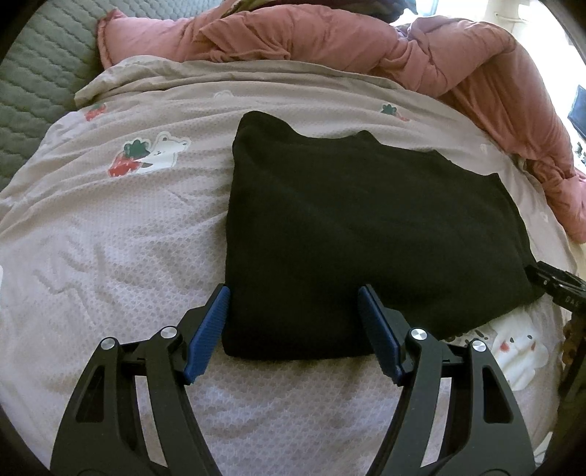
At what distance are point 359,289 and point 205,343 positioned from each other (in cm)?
7.8

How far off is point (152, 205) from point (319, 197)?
0.451 feet

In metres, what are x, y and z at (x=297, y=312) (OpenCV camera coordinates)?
(0.002, 0.039, 0.106)

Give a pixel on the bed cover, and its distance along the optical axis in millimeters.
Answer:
[110, 238], 137 millimeters

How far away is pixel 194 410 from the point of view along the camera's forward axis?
80mm

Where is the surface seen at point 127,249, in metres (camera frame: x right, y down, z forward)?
(-0.122, 0.012, 0.134)

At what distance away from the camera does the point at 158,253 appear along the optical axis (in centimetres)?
13.6

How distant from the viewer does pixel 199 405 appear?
0.271ft

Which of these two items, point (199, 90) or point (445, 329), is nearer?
point (445, 329)

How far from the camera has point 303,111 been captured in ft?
0.944

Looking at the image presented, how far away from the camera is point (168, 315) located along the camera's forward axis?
0.114m

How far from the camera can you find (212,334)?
8.4 cm

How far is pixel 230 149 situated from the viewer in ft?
0.737

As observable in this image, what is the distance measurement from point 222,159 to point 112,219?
123 millimetres

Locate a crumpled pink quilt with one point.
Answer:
(457, 54)

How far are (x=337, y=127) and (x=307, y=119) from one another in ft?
0.139

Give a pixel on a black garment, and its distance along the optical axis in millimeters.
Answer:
(366,219), 148 millimeters

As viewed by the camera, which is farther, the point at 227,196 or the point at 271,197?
the point at 227,196

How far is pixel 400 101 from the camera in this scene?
0.401m

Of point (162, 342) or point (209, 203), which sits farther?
point (209, 203)
